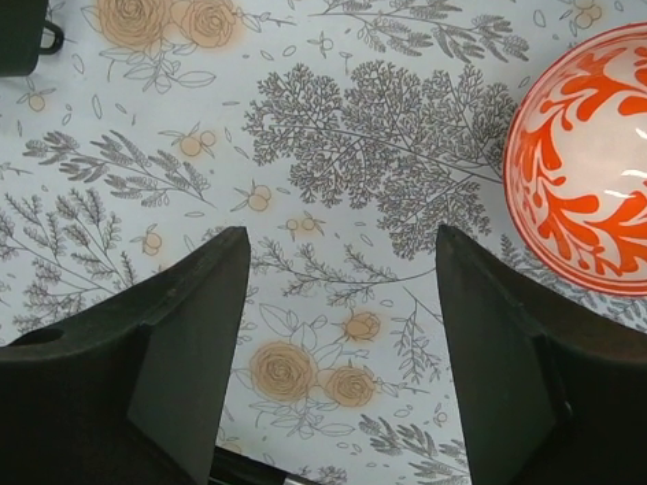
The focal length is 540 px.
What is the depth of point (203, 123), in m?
0.29
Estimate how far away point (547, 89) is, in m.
0.23
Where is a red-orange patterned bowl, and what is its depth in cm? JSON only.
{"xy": [644, 156], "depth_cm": 25.8}
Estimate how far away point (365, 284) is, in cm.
30.2
